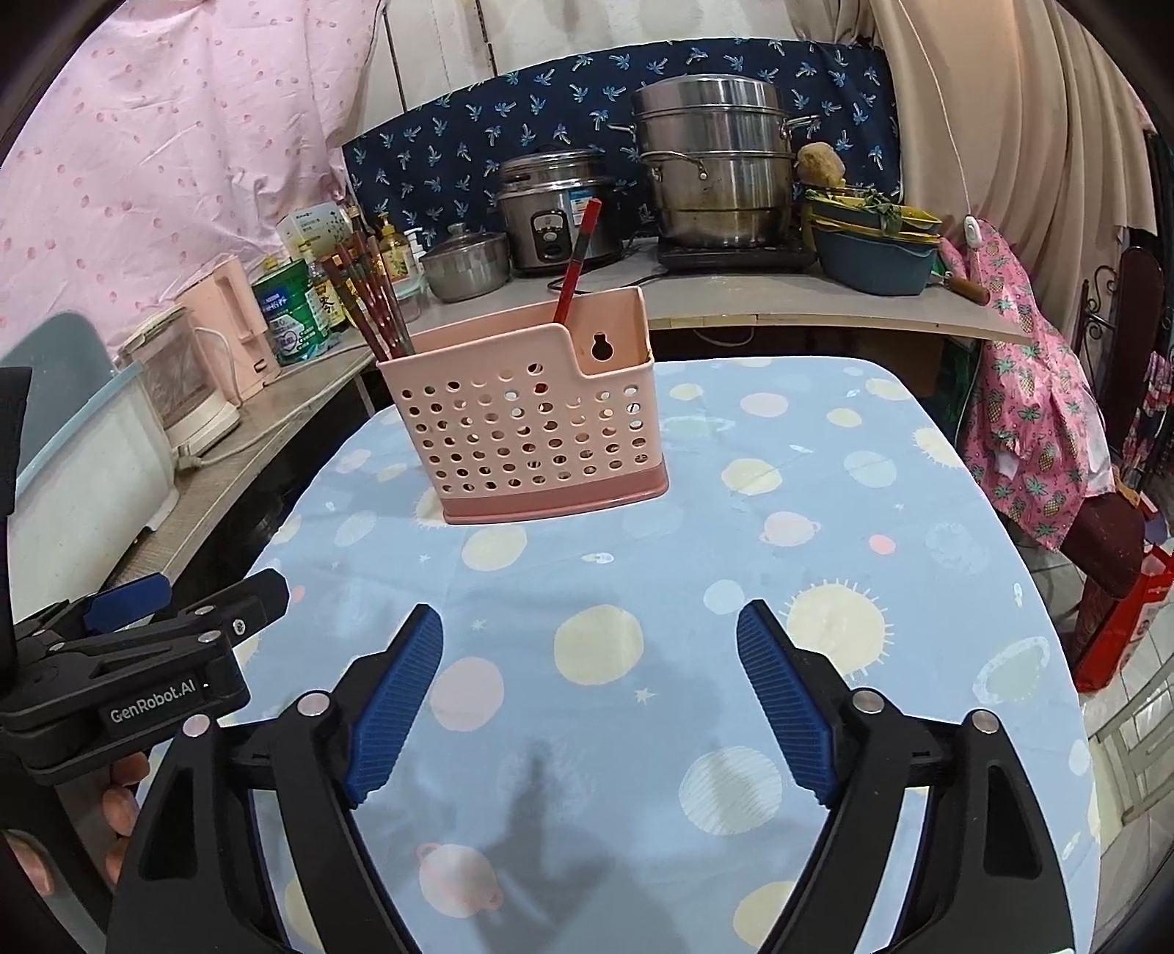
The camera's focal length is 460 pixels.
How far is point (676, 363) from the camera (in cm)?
51.5
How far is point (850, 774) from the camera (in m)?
0.051
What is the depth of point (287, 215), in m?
0.793
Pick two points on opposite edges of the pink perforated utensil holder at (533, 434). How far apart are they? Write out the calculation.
Physical size ≈ 15.9 cm
Edge pixels: (507, 311), (546, 517)
Apparent size = √((546 - 507)² + (517 - 311)²) = 210 px
